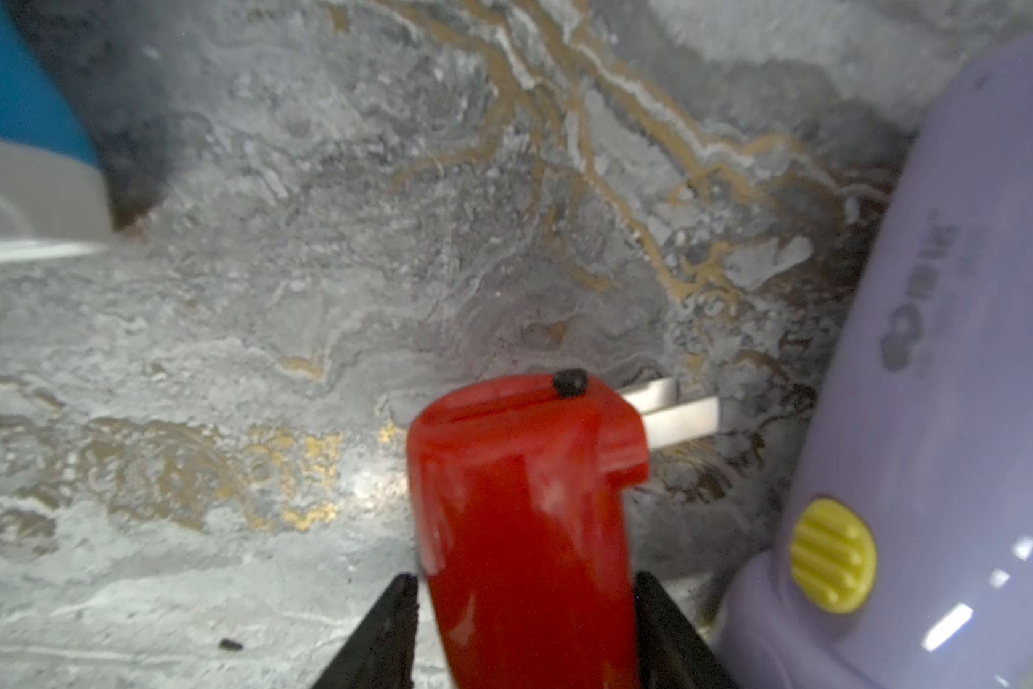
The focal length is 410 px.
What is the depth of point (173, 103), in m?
0.075
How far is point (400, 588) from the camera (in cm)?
8.7
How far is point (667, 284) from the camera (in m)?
0.084
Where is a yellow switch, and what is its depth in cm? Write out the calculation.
Pixel: (834, 551)
Edge pixels: (805, 594), (861, 520)
Span in pixels = √((861 − 805)² + (594 − 520)²) = 93 px
Real span ≈ 1.5 cm
Distance = focal length × real span ÷ span in pixels = 410 × 1.5 ÷ 93 = 6.6 cm
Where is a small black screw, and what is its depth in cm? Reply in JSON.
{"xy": [571, 381], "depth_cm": 7.6}
